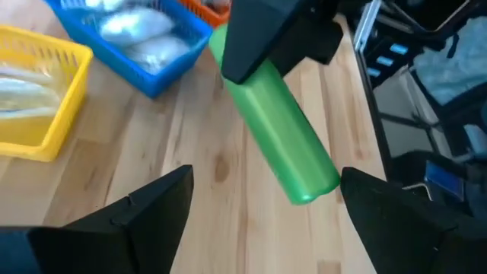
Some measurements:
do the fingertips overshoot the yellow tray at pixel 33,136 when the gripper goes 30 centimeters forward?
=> Yep
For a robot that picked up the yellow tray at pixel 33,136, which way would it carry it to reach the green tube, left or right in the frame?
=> Right
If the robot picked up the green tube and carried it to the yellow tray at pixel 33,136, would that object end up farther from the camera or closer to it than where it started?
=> Farther
